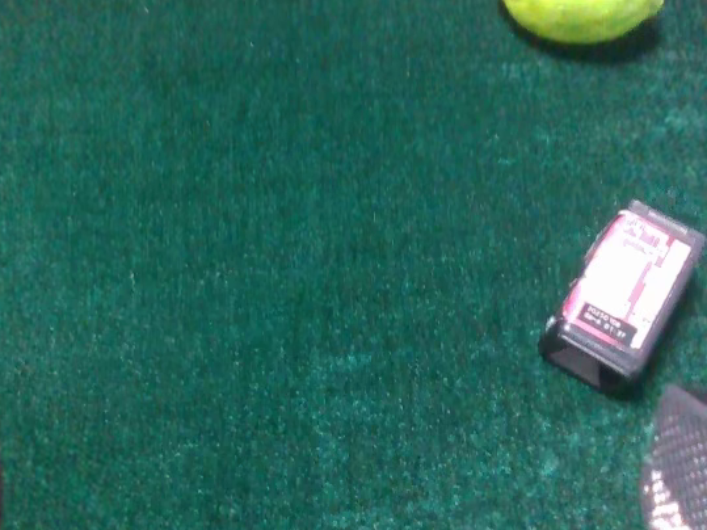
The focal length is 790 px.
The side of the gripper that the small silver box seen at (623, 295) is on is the right.
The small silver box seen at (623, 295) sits 36.1cm from the camera.
